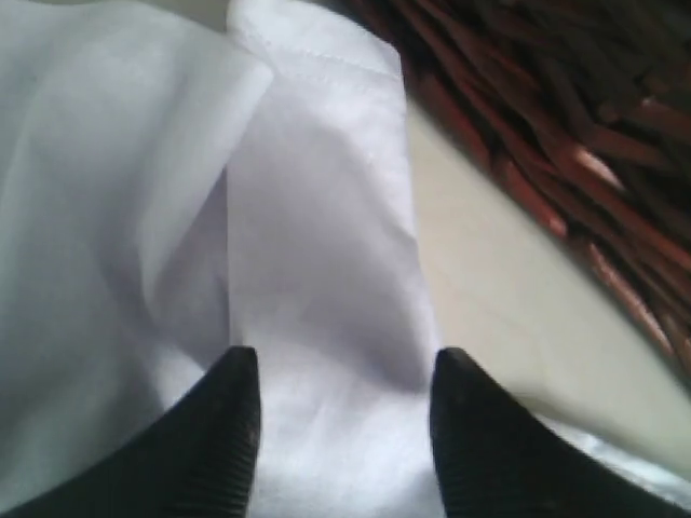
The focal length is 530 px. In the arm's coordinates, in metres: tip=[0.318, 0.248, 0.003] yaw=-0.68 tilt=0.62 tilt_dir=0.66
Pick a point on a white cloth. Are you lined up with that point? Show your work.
White cloth: pixel (147, 259)
Going straight down, the gripper lands at: (334, 384)
Offset right in the image ≈ -0.048 m
Offset up in the image ≈ 0.028 m
Image right, in the arm's axes = (cos(yaw), sin(yaw)) = (cos(-0.68), sin(-0.68)) = (0.778, -0.629)
Image up, in the arm's axes = (-sin(yaw), cos(yaw)) = (0.629, 0.778)
Move = offset right × image right + offset up × image up = -0.048 × (0.778, -0.629) + 0.028 × (0.629, 0.778) = (-0.020, 0.052) m
Target = tip + move = (0.318, 0.248) + (-0.020, 0.052) = (0.298, 0.300) m
Length of the move = √((-0.020)² + 0.052²) = 0.056 m
Lined up (within 0.02 m)? 0.056 ≥ 0.02, so no
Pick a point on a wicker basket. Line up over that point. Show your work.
Wicker basket: pixel (563, 94)
Going straight down, the gripper lands at: (334, 384)
Offset right in the image ≈ 0.048 m
Offset up in the image ≈ 0.070 m
Image right, in the arm's axes = (cos(yaw), sin(yaw)) = (cos(-0.68), sin(-0.68)) = (0.778, -0.629)
Image up, in the arm's axes = (-sin(yaw), cos(yaw)) = (0.629, 0.778)
Move = offset right × image right + offset up × image up = 0.048 × (0.778, -0.629) + 0.070 × (0.629, 0.778) = (0.081, 0.024) m
Target = tip + move = (0.318, 0.248) + (0.081, 0.024) = (0.399, 0.272) m
Length of the move = √(0.081² + 0.024²) = 0.084 m
Lined up to begin with (within 0.02 m)? 0.084 ≥ 0.02, so no
